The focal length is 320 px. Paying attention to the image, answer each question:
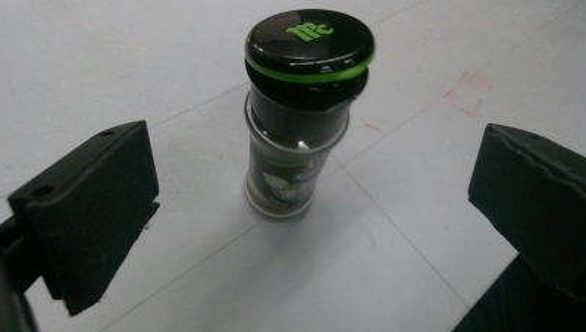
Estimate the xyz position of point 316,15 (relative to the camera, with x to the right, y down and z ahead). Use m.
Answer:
(0.008, -0.049, 0.104)

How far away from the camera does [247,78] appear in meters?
0.235

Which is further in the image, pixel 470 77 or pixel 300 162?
pixel 470 77

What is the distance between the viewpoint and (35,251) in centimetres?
5.6

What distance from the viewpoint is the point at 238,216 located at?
0.183 meters

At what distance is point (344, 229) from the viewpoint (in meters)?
0.187

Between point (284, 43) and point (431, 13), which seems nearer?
point (284, 43)

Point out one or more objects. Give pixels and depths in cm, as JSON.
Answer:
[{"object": "jar", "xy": [298, 112], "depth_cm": 10.1}]

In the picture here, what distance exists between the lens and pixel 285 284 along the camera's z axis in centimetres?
16.9

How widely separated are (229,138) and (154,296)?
3.93 inches

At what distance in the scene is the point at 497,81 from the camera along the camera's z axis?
26.7 centimetres

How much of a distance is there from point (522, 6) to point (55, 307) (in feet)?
1.501

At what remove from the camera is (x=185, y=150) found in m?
0.200

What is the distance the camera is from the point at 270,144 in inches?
4.77

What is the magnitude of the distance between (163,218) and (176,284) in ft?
0.121

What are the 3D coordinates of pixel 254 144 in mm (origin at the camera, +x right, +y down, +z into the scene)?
(-16, -9, 133)

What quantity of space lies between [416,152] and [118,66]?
219 millimetres

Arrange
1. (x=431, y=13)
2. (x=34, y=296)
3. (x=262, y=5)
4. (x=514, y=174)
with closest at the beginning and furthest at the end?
(x=514, y=174)
(x=34, y=296)
(x=262, y=5)
(x=431, y=13)
